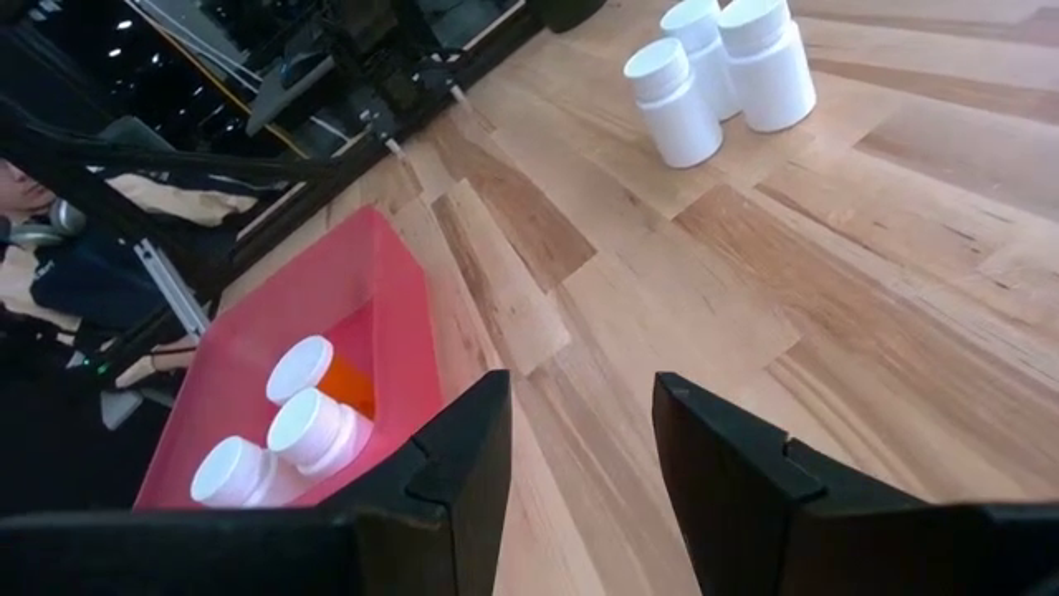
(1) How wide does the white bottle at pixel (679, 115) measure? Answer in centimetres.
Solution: 3.4 centimetres
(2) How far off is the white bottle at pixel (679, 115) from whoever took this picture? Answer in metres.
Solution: 0.323 metres
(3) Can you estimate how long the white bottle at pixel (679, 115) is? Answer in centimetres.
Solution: 7.7 centimetres
